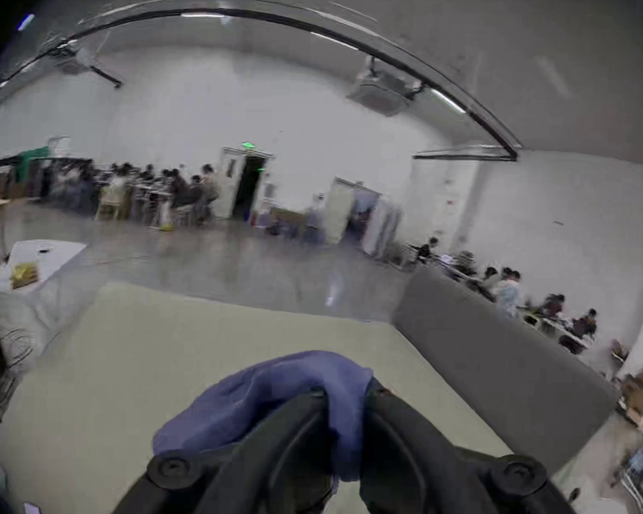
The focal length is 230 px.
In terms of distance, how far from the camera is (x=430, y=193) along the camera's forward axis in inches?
314.07

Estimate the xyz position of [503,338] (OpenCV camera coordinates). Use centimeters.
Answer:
(82.7, 36.2, 80.0)

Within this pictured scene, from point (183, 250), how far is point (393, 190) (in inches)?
264.41

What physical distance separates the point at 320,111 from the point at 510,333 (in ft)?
24.662

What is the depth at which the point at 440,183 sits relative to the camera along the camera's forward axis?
26.016 ft

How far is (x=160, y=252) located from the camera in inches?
119.18

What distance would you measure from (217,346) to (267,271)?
106.04 inches

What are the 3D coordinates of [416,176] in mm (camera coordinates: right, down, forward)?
(3333, -3006, 7673)

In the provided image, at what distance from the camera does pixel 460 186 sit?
7.297 metres

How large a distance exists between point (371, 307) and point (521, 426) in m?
2.771

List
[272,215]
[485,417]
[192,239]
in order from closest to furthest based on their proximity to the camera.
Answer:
[485,417] < [192,239] < [272,215]

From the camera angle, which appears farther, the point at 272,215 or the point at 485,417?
the point at 272,215

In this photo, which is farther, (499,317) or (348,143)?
(348,143)

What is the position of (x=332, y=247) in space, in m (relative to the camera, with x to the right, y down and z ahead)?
(0.322, -0.286, 7.147)

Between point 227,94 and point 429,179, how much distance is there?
746.4cm

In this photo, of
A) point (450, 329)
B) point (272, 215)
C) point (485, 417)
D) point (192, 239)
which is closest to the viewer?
point (485, 417)

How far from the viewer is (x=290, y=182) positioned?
6.908 m

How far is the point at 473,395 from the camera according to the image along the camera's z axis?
841 millimetres

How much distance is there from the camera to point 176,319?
1011mm

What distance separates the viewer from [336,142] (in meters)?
6.827

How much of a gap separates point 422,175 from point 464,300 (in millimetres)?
7966

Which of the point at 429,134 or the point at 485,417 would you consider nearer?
the point at 485,417

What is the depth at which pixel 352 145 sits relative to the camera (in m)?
6.959
